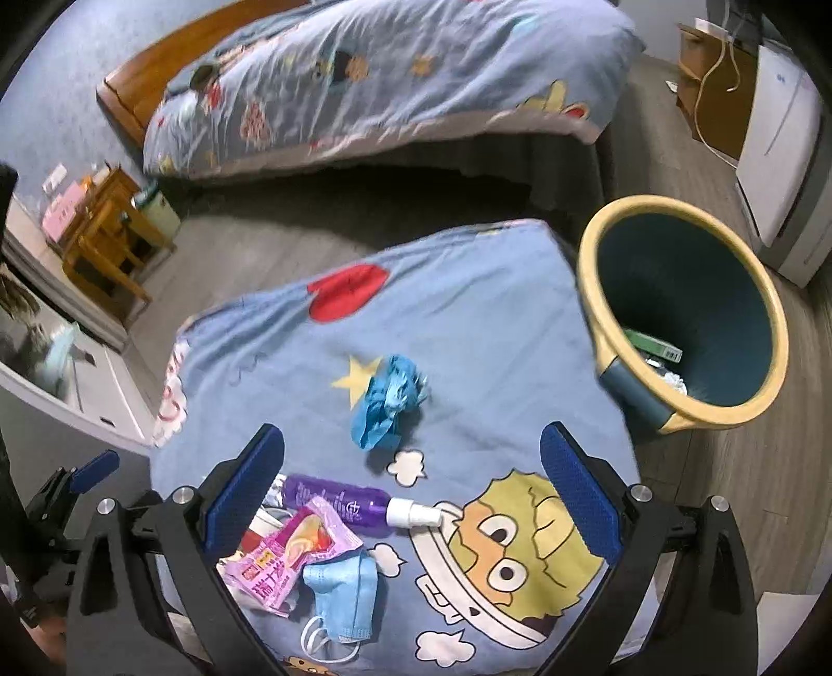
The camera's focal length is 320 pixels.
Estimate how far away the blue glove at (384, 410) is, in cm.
24.3
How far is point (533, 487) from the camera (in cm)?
20.1
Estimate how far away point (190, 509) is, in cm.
5.6
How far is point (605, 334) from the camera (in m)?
0.21
